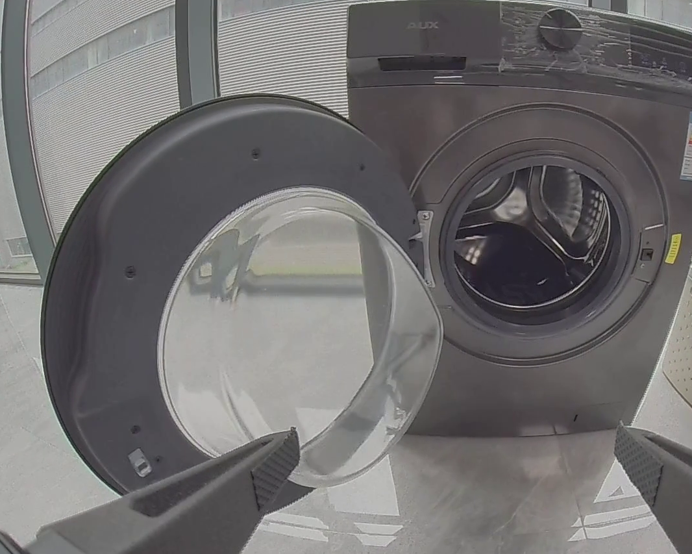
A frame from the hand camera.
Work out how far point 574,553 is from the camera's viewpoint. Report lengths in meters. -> Estimated at 0.397 meters.
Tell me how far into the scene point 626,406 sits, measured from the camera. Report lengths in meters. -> I'd estimate 0.536 meters.
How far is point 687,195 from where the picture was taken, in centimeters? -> I'd estimate 33.6 centimeters.
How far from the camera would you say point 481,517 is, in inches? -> The depth is 20.5 inches.
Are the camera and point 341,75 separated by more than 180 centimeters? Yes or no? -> No
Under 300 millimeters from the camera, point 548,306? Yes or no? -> No
